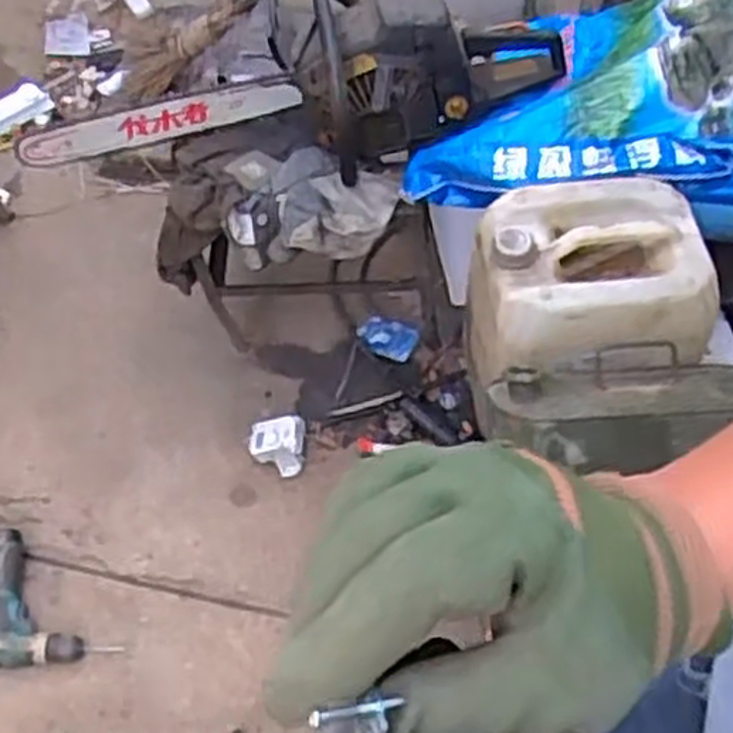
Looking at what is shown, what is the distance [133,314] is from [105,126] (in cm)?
39.5

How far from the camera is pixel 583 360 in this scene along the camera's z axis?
1254mm

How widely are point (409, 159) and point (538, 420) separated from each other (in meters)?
0.505

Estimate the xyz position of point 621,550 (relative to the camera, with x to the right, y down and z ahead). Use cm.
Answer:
(7.3, 5.1, 30.8)

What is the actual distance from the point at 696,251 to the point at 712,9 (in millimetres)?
336

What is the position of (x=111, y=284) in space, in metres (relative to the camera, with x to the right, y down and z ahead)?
(-0.483, -0.159, 1.876)

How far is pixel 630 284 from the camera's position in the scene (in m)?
1.217

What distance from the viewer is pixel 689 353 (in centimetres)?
125.8

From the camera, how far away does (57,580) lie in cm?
160.4

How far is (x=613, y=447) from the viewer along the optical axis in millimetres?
1132

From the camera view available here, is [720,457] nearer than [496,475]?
No

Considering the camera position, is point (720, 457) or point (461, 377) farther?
point (461, 377)

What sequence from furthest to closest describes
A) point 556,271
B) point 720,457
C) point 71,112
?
point 71,112
point 556,271
point 720,457

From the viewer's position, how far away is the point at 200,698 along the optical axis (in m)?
1.505

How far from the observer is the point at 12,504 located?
167.7 cm

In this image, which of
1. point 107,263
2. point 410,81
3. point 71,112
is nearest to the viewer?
point 410,81

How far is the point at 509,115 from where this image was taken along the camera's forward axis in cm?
139.3

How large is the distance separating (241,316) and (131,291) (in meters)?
0.264

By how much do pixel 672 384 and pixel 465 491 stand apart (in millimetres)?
982

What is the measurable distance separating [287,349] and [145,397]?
0.257 metres

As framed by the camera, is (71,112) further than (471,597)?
Yes

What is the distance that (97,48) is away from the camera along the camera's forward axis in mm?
2334

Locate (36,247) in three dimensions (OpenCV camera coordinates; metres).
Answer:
(-0.648, -0.235, 1.926)
